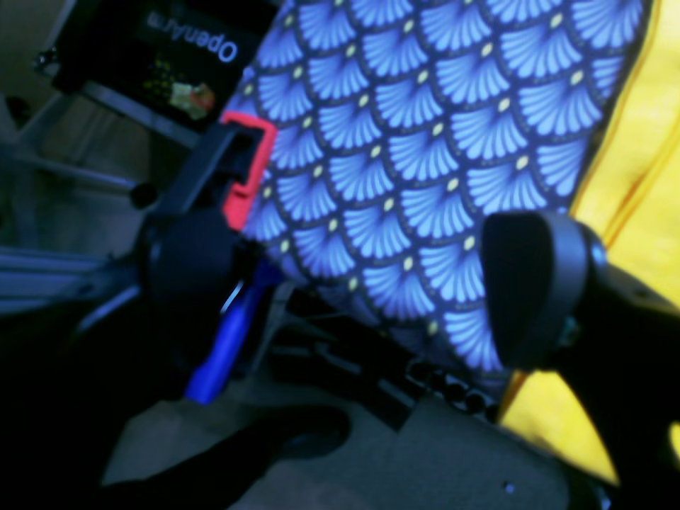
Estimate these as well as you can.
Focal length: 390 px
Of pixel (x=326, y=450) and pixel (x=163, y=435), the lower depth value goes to pixel (x=326, y=450).
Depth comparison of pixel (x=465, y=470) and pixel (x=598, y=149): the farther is pixel (x=465, y=470).
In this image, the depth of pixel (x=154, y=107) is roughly 79 centimetres.
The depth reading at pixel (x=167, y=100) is 77 centimetres.
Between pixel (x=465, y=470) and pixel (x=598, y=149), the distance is 85 centimetres.
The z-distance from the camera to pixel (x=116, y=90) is 83 centimetres.
